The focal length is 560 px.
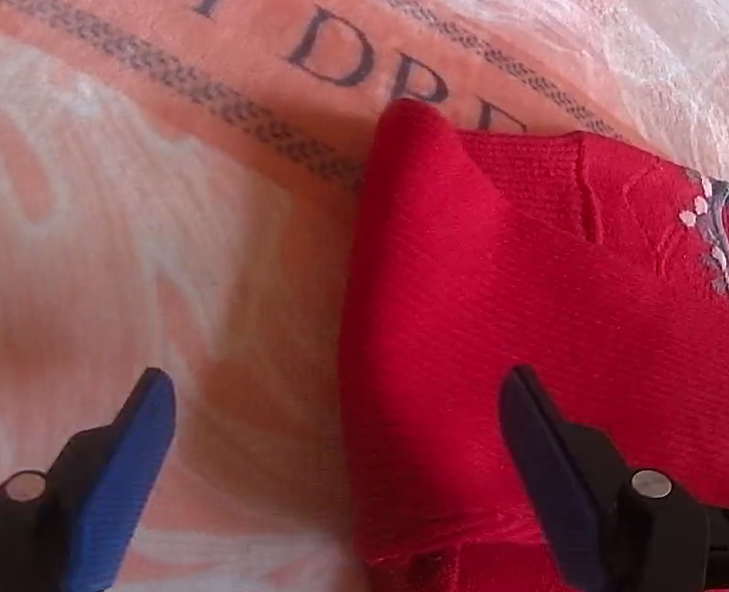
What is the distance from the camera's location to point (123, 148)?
0.532 feet

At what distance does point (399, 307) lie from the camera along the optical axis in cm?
15.9

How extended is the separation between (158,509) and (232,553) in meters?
0.022

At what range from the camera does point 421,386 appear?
6.05 inches

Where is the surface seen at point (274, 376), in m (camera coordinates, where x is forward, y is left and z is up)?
(0.157, 0.025, -0.023)

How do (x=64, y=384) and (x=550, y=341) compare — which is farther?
(x=550, y=341)

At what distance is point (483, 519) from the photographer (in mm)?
138

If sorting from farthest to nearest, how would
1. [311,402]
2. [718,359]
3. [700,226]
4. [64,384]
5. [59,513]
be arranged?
[700,226] > [718,359] > [311,402] > [64,384] > [59,513]

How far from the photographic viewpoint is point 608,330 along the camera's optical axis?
7.39 inches

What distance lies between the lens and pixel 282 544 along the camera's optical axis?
139mm

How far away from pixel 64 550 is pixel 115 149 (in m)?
0.132

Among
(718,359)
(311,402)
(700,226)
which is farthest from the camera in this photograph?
(700,226)

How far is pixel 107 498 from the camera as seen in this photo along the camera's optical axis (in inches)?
3.08

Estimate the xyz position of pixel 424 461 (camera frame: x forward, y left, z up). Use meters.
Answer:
(0.144, -0.016, -0.044)

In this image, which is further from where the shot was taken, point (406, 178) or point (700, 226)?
point (700, 226)

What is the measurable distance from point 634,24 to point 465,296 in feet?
1.008

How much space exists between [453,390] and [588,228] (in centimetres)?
10.2

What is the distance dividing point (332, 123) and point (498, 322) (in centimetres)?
9.4

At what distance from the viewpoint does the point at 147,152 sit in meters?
0.165

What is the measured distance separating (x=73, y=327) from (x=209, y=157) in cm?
7.1

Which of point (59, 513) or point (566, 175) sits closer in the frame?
point (59, 513)

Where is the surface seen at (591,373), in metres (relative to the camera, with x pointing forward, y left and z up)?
(0.181, -0.078, -0.028)

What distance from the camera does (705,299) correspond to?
0.223 m
